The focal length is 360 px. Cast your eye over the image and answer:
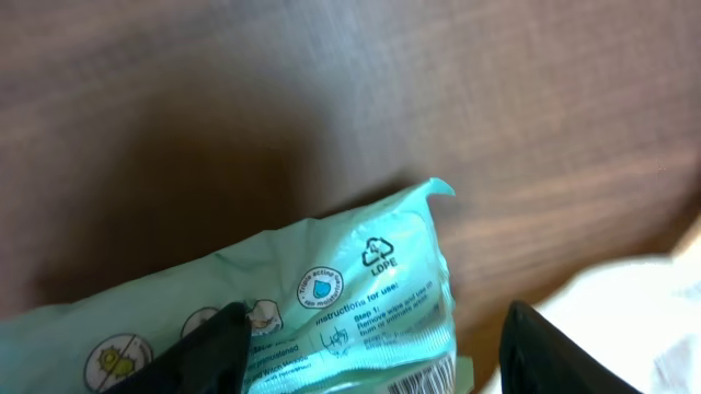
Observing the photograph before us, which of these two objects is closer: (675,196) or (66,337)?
(66,337)

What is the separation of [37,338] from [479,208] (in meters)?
0.129

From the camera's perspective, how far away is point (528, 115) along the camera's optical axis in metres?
0.117

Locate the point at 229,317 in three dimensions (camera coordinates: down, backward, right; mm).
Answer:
(27, -81, -28)

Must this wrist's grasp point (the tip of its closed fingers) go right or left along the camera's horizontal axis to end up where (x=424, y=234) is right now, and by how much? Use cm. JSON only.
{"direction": "right", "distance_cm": 2.1}

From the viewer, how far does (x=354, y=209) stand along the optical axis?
103mm

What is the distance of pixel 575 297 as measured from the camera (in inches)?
4.94

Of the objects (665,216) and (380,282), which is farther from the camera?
(665,216)

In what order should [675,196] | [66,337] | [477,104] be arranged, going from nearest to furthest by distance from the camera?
1. [66,337]
2. [477,104]
3. [675,196]

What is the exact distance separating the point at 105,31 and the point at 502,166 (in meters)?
0.121

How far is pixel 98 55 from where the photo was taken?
0.090m

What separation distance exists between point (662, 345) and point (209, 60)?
175 millimetres

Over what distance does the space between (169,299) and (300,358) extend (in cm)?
3.8

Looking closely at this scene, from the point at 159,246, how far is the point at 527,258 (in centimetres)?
12.4

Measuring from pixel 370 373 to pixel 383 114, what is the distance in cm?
7.6

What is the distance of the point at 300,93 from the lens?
10.2 centimetres

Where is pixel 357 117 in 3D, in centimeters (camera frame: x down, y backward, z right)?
(-2.4, -10.6, 0.2)

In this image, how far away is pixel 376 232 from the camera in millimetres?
96

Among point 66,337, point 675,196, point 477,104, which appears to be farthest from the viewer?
point 675,196

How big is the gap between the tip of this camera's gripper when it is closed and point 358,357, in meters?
0.010

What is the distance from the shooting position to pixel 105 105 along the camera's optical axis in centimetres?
9.3

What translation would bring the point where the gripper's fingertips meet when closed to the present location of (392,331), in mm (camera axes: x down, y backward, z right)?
(3, -3, 12)

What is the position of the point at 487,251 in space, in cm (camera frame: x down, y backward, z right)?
(1.9, -12.6, 4.8)

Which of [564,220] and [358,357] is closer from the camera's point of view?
[358,357]

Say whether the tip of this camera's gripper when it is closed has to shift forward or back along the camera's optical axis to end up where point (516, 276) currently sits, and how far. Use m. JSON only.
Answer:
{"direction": "forward", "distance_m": 0.035}

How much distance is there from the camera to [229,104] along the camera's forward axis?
0.099 metres

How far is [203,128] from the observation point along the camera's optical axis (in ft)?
0.325
